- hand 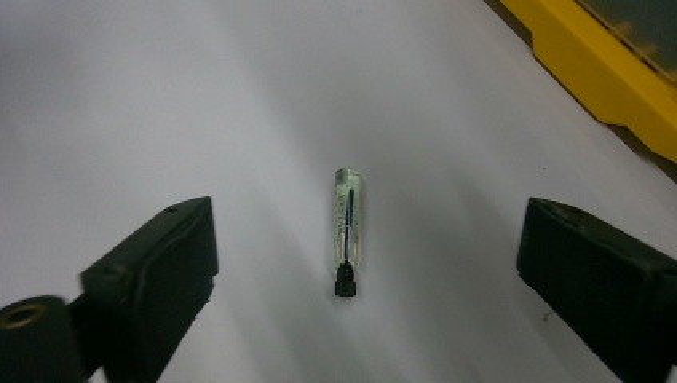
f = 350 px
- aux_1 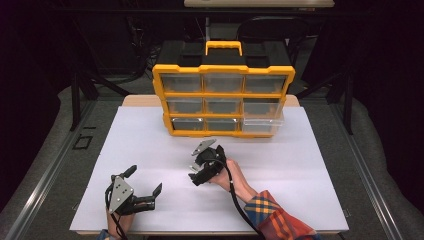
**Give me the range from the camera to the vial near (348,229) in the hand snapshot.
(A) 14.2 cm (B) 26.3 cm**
A

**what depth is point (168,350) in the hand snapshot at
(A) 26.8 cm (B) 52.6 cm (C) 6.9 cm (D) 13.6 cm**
C

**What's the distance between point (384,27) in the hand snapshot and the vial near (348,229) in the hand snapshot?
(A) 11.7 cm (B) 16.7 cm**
A

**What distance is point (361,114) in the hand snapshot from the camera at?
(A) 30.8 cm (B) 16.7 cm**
B

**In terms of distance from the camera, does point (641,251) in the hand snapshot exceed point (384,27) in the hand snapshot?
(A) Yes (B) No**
B

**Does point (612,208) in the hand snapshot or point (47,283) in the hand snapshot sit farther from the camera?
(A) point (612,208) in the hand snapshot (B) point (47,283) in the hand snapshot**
A

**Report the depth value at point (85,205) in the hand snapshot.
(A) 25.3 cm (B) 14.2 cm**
B

